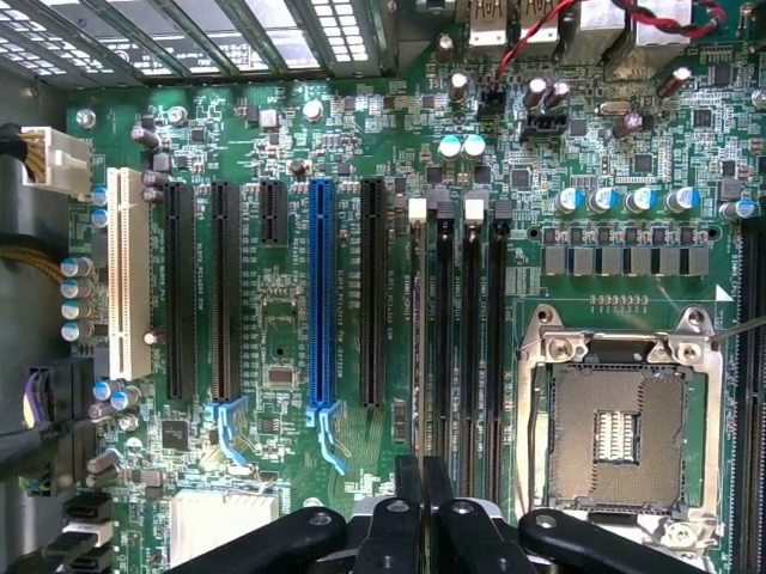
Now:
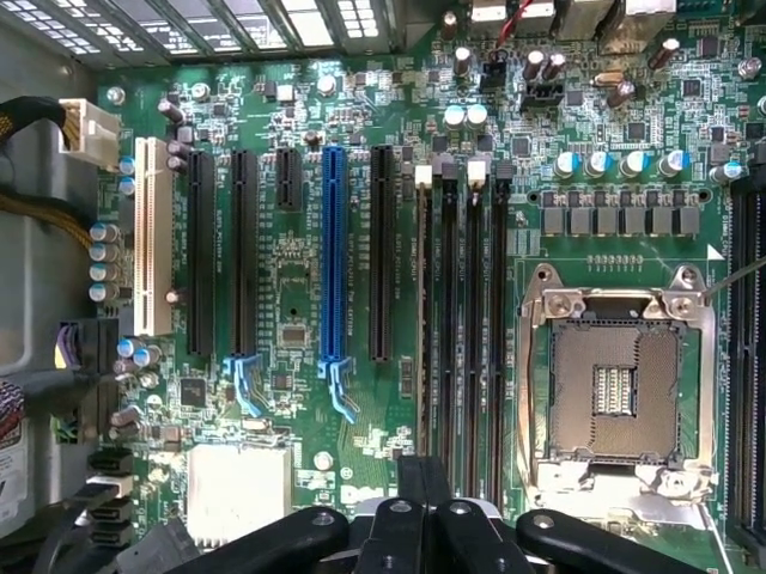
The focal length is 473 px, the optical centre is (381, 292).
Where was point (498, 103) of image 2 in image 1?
[497, 132]
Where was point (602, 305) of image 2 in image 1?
[605, 348]
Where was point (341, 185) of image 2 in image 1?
[329, 220]
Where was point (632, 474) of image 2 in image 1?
[634, 523]
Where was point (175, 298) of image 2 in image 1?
[153, 339]
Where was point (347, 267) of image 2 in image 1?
[336, 305]
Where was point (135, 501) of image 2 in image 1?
[116, 548]
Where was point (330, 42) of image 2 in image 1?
[316, 64]
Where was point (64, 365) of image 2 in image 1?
[32, 421]
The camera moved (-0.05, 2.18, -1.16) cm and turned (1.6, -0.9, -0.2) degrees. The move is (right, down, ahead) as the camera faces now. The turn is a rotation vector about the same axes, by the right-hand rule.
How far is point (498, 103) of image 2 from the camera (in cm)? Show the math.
Match in image 1: (497, 132)
Lens distortion: small
Without the rotation = (497, 132) rotated by (-1.6, 0.9, 0.2) degrees = (504, 146)
Parallax in y = 146 - 103 = 43 px
Pixels from centre = 146 - 292 = -146 px
Depth = (focal length * move down - pixels from centre * move ahead) / parallax = (473 * 2.18 - (-146) * (-1.16)) / 43 = (1031.14 - 169.36) / 43 = 861.78 / 43 = 20.0 cm
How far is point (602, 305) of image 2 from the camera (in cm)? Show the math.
Match in image 1: (605, 348)
Lens distortion: small
Without the rotation = (605, 348) rotated by (-1.6, 0.9, 0.2) degrees = (615, 363)
Parallax in y = 363 - 305 = 58 px
Pixels from centre = 363 - 292 = 71 px
Depth = (focal length * move down - pixels from centre * move ahead) / parallax = (473 * 2.18 - 71 * (-1.16)) / 58 = (1031.14 - (-82.36)) / 58 = 1113.5 / 58 = 19.2 cm
